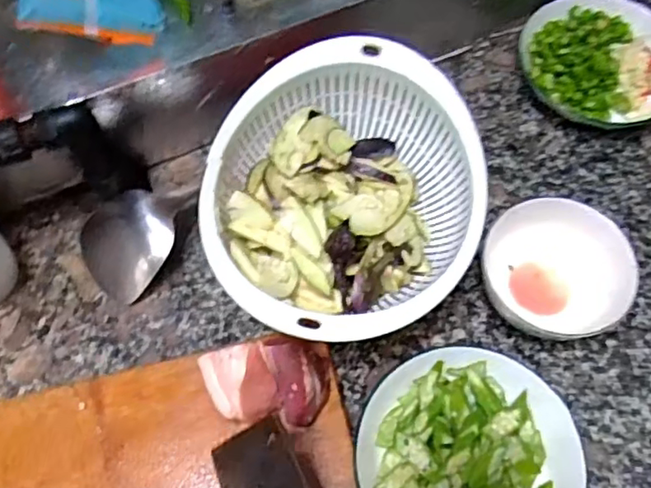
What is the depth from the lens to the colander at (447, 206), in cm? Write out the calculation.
Edges: (342, 36), (342, 341)
True span across the view ≈ 27.5 cm
Span in pixels = 341 - 36 = 305 px
Focal length ≈ 600 px
Distance from the camera = focal length · true span / span in pixels = 600 · 27.5 / 305 = 54.1 cm
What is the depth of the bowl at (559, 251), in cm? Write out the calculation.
Edges: (481, 268), (638, 268)
True span across the view ≈ 14.2 cm
Span in pixels = 638 - 481 = 157 px
Distance from the camera = focal length · true span / span in pixels = 600 · 14.2 / 157 = 54.3 cm
